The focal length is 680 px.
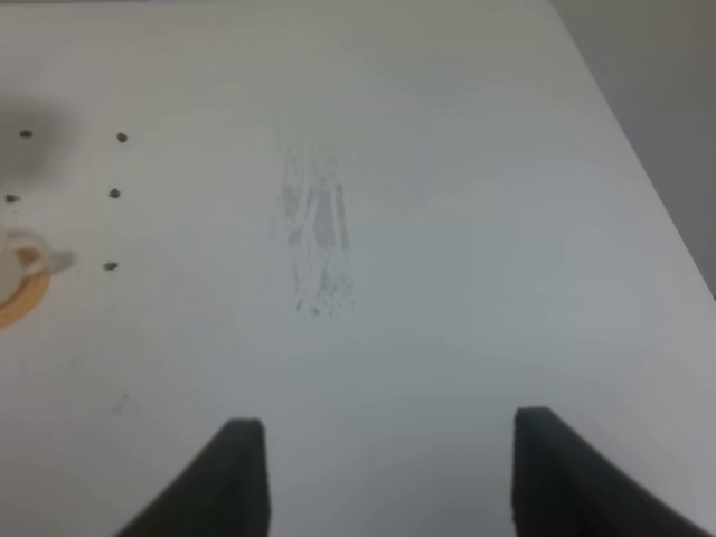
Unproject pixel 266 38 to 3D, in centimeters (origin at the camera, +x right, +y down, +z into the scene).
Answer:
(-8.7, -21.4, 63.5)

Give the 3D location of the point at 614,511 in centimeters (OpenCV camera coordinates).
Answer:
(3.1, 2.9, 8.3)

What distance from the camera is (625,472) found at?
1.238ft

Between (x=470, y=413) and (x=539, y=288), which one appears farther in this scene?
(x=539, y=288)

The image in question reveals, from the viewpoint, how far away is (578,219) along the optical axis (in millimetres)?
506

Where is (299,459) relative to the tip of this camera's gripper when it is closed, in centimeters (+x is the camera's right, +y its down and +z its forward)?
(-3.6, 7.3, 25.0)

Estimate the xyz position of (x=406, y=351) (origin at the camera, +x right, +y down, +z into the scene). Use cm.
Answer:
(2.8, 5.1, 41.9)

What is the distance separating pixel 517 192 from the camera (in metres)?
0.520

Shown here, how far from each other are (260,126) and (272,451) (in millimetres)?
284

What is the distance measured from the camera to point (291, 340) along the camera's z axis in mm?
420

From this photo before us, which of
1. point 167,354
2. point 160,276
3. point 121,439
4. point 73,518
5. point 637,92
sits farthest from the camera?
point 637,92

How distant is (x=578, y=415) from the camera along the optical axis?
0.398m

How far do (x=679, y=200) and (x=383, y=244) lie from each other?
280mm

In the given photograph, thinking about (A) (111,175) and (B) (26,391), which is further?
(A) (111,175)

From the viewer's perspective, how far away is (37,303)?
42.8 centimetres

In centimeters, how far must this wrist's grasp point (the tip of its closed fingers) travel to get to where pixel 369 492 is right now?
25.5

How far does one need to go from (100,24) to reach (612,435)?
0.556m

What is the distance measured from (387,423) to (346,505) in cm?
5.2

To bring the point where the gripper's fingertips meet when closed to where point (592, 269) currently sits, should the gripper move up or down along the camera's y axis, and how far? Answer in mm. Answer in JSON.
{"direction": "up", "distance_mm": 30}

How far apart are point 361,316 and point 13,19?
458 millimetres

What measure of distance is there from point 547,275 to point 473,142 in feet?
0.471

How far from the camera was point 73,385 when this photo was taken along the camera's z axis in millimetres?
392

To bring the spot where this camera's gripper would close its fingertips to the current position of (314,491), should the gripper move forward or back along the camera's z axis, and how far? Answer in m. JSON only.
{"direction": "forward", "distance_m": 0.238}

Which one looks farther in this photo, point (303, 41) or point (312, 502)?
point (303, 41)

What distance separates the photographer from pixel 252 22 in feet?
2.134

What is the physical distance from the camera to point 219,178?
512mm

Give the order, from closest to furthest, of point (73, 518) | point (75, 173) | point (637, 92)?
point (73, 518), point (75, 173), point (637, 92)
